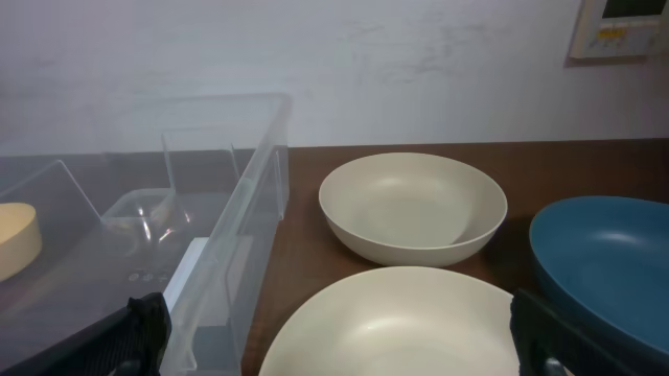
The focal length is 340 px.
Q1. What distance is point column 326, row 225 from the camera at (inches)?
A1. Approximately 16.4 inches.

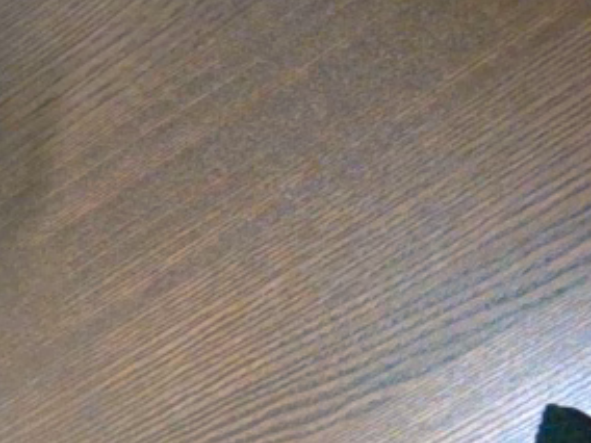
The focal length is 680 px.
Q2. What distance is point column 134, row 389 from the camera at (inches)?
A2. Approximately 11.1 inches.

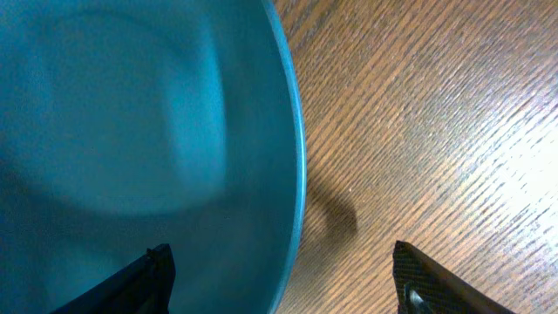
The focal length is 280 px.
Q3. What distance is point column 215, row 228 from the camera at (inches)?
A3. Approximately 5.1 inches.

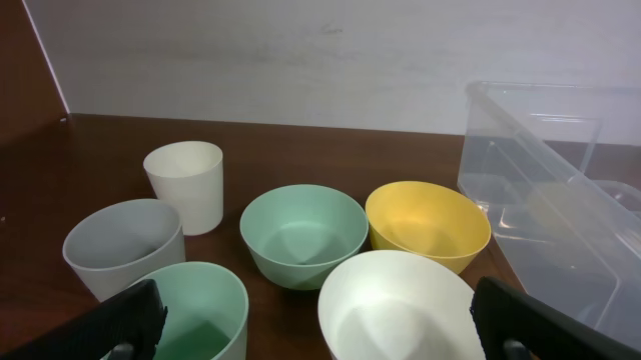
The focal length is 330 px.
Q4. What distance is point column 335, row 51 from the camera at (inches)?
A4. Approximately 21.6 inches.

